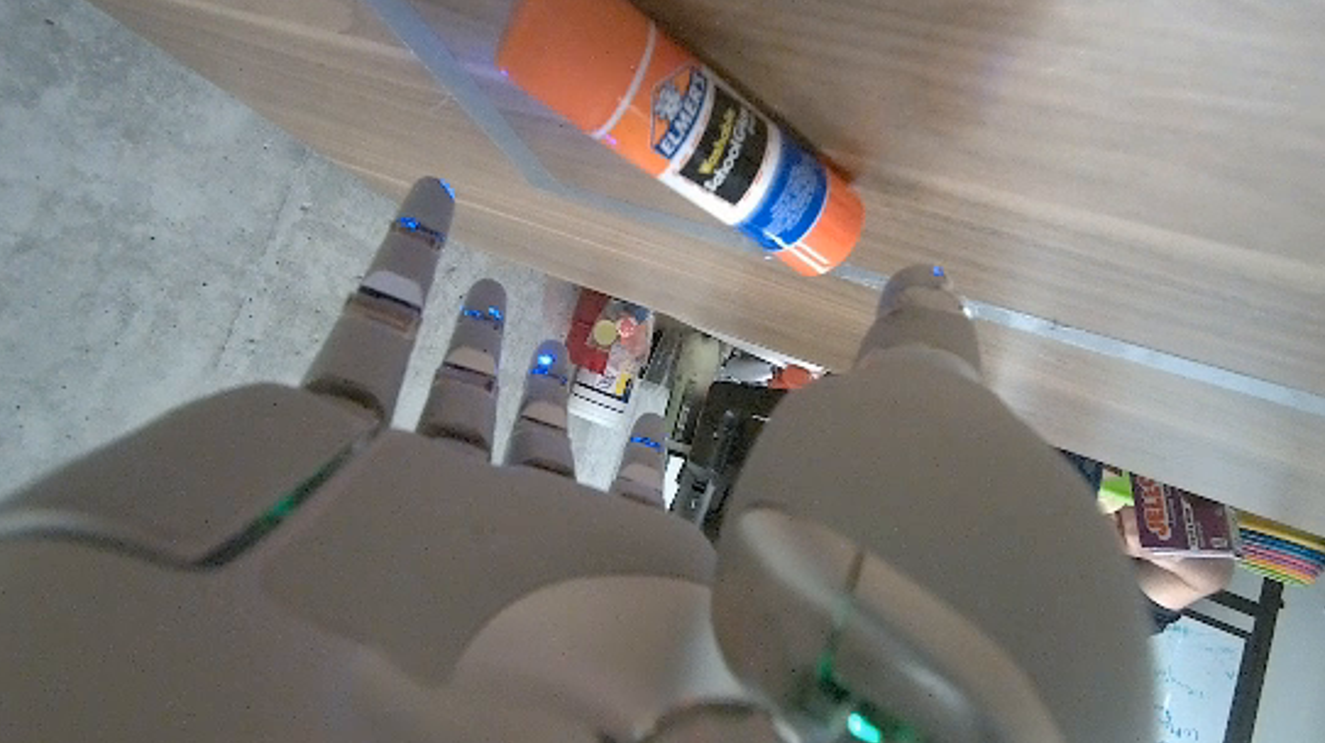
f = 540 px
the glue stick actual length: 104 millimeters
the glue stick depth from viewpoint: 117 millimeters
